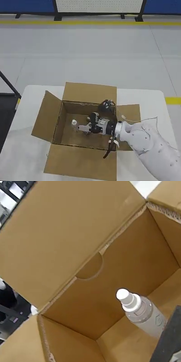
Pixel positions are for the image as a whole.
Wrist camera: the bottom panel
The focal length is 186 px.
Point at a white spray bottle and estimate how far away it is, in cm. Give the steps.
Pixel: (139, 312)
Endpoints: (132, 322), (149, 300)
Span in pixels = sqrt((149 - 132)**2 + (322 - 300)**2) = 28 px
Physical span ~ 3.8 cm
Depth = focal length * physical span / span in pixels = 186 * 3.8 / 28 = 25.2 cm
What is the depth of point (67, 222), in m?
0.264
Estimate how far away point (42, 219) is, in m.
0.263
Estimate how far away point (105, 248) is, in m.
0.277
